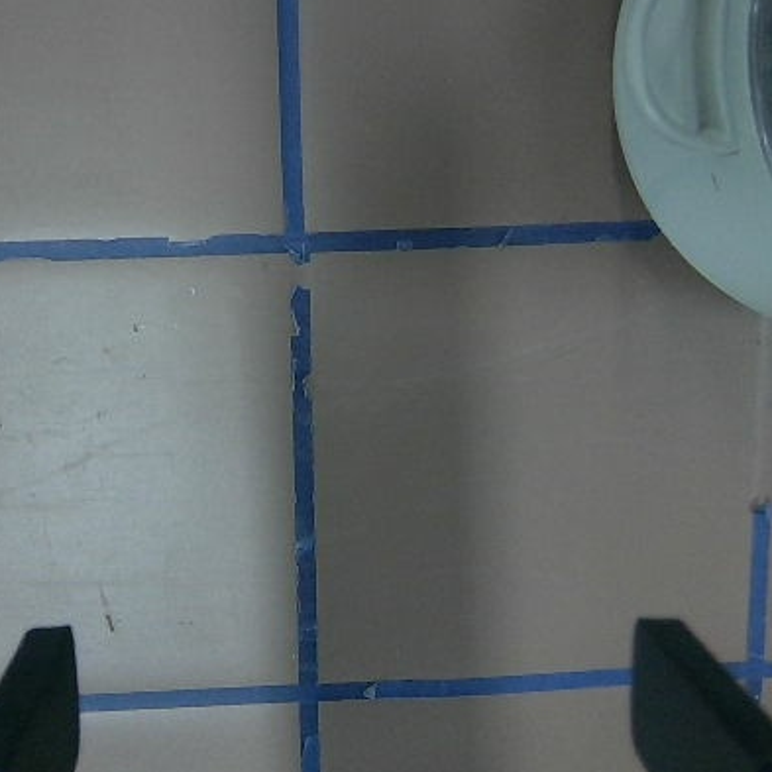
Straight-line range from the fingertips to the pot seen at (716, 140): 25.2cm.
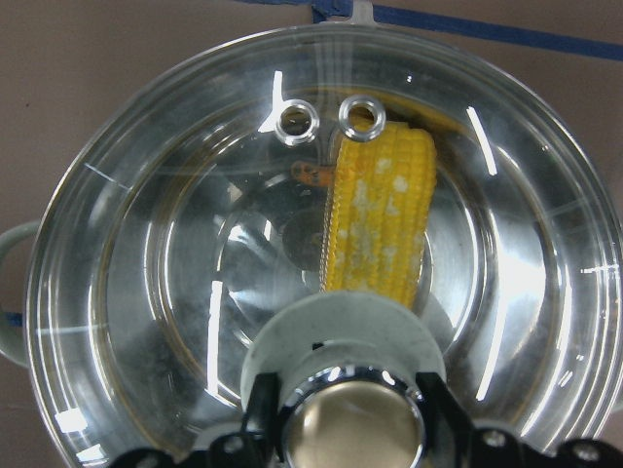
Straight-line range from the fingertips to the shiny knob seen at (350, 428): 3.1cm.
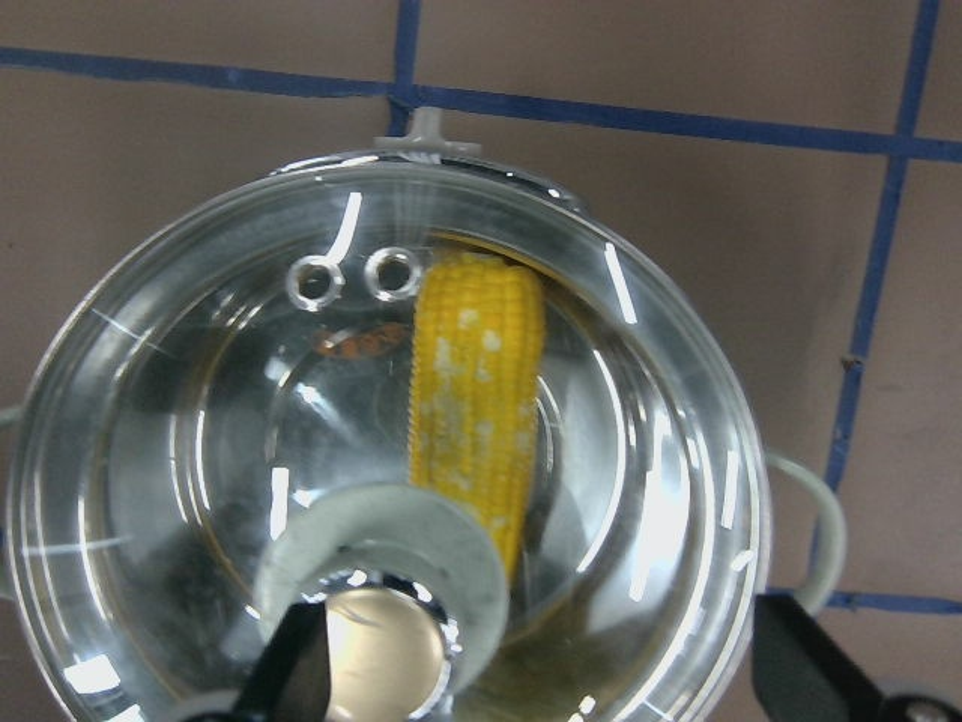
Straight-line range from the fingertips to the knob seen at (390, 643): 3.6cm.
